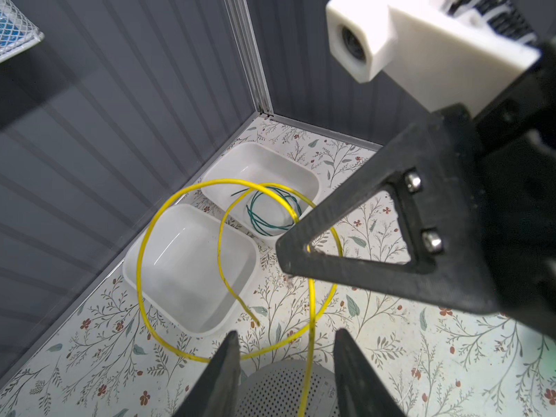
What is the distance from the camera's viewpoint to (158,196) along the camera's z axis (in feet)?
1.928

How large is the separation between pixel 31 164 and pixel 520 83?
561mm

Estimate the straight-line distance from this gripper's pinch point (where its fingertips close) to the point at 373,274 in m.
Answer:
0.044

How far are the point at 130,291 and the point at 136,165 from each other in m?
0.244

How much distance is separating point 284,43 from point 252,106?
0.212m

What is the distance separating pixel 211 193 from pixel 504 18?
1.562 ft

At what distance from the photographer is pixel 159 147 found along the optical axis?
543mm

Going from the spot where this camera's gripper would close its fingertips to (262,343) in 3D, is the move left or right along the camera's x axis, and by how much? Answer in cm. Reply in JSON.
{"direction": "left", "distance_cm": 2.6}

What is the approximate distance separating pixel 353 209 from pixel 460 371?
35.8cm

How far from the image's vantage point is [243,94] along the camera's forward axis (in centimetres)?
68.4

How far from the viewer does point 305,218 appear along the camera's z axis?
10.7cm

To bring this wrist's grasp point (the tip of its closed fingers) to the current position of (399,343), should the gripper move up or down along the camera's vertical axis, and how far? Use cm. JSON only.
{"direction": "down", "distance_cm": 13.4}

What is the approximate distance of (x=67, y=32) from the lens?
364 mm

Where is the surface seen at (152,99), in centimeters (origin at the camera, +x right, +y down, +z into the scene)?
(-25.7, -20.9, 49.1)

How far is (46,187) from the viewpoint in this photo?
41.0cm

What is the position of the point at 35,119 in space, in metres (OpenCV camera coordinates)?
(-0.369, -0.127, 0.371)

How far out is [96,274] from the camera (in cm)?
53.3

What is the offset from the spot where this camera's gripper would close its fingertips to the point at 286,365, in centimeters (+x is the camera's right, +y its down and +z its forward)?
(0.8, 13.4, 20.0)

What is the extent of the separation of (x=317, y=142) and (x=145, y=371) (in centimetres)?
55.1

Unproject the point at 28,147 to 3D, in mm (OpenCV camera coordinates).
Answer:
(-384, -88, 376)

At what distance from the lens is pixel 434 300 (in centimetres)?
8.0

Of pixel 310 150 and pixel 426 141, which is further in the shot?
pixel 310 150

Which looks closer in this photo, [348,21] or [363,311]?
[348,21]

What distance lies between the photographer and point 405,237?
0.103 metres

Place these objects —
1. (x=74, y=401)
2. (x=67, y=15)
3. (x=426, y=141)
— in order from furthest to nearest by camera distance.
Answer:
(x=74, y=401)
(x=67, y=15)
(x=426, y=141)

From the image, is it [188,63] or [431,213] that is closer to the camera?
[431,213]

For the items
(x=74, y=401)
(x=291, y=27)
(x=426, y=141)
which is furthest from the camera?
(x=291, y=27)
